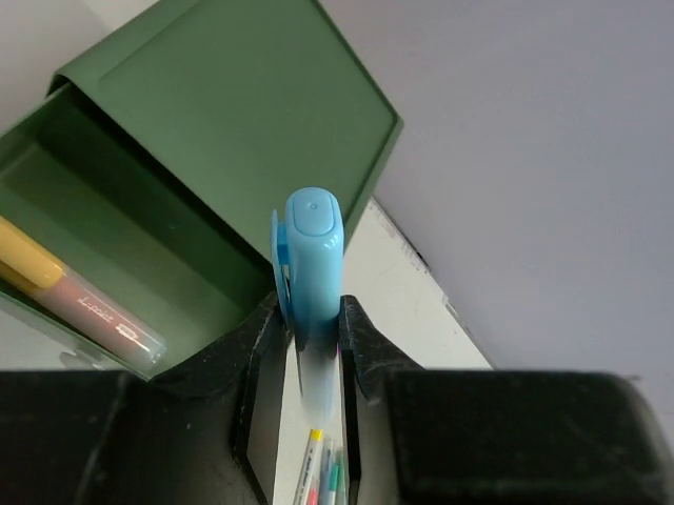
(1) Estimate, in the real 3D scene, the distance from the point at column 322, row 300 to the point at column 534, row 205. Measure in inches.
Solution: They're about 22.2 in apart.
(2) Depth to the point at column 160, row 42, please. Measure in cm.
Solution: About 21.9 cm from the camera.
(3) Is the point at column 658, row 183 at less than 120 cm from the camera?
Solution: yes
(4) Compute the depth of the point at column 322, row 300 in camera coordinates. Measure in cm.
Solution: It's 11.7 cm away.
